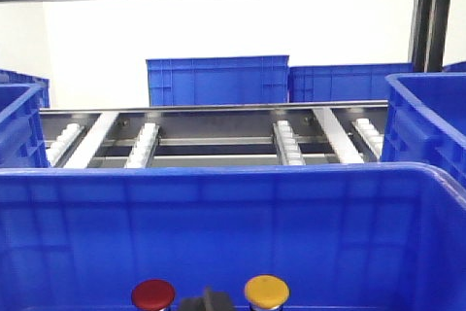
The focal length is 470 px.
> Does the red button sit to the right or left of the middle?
Left
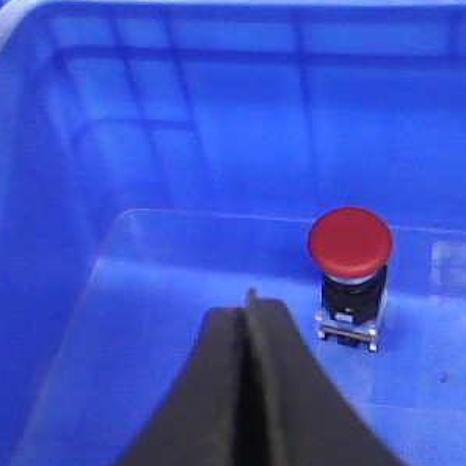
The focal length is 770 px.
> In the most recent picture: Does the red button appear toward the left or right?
Right
